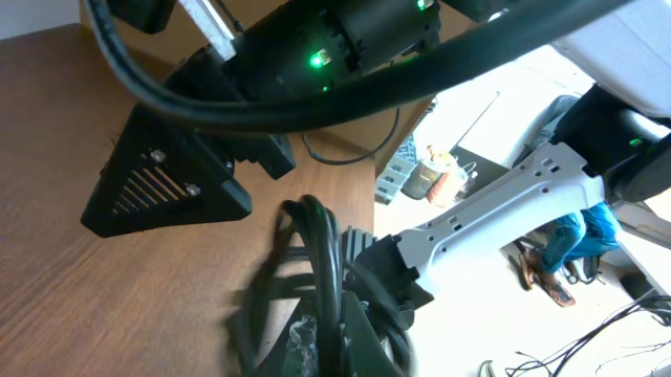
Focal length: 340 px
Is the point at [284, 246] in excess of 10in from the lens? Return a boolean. true
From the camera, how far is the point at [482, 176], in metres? I'd say 2.73m.
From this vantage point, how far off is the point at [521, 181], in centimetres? About 33cm.
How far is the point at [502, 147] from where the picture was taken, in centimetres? The depth is 262cm.
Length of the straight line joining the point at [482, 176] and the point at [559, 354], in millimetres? It's about 1328mm.
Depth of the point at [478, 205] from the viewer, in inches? It's about 14in away.
